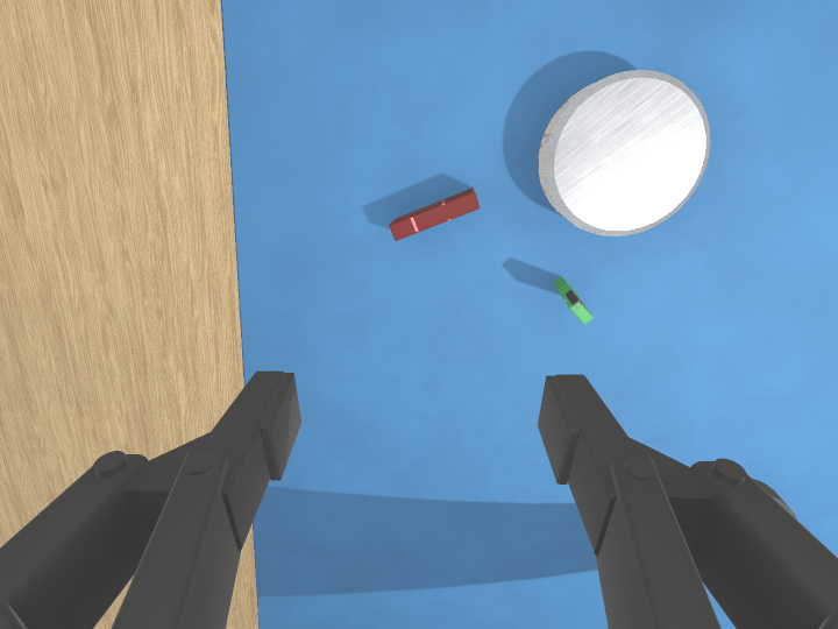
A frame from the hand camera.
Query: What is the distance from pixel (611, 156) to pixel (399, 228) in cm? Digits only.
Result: 12.4
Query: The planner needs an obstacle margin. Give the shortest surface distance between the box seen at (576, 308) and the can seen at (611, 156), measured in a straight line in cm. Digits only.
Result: 3.6
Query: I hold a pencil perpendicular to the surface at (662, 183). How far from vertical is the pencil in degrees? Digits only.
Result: 0
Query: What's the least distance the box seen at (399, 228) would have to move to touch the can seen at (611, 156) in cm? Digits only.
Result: 4.0
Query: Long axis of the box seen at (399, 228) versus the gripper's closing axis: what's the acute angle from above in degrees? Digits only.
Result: 22
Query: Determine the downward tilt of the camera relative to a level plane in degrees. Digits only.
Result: 68
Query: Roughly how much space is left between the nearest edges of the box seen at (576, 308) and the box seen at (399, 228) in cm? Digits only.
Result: 7.4
